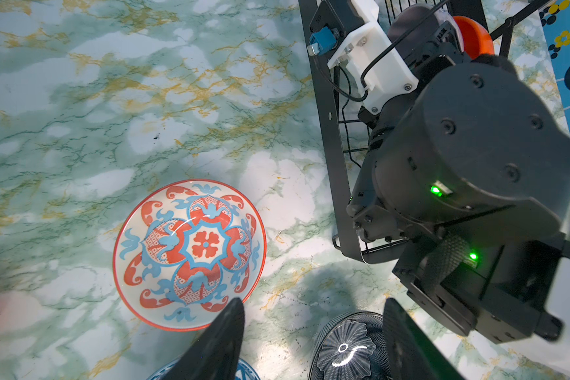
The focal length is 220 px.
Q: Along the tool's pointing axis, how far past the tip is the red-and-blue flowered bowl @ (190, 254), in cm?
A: approximately 11.9 cm
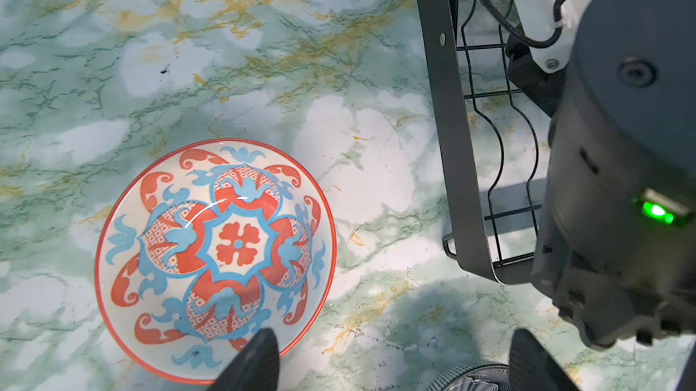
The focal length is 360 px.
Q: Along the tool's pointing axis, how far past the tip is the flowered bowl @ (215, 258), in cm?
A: approximately 12.4 cm
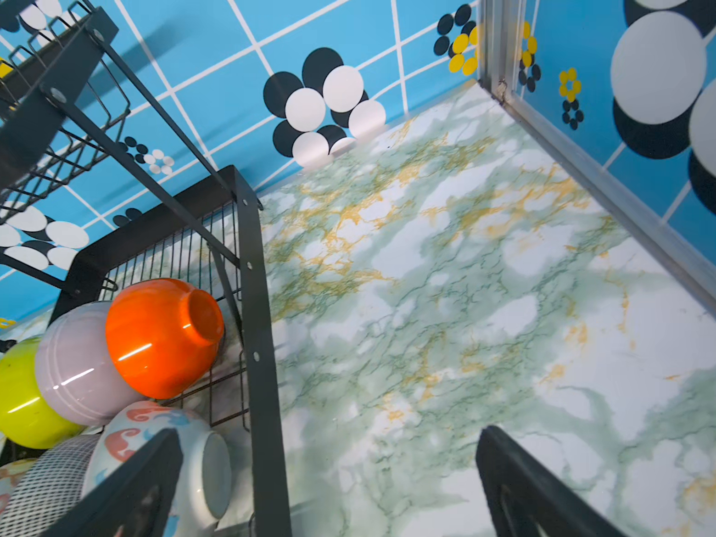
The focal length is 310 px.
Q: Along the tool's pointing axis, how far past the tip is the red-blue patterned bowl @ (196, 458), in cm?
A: approximately 7.0 cm
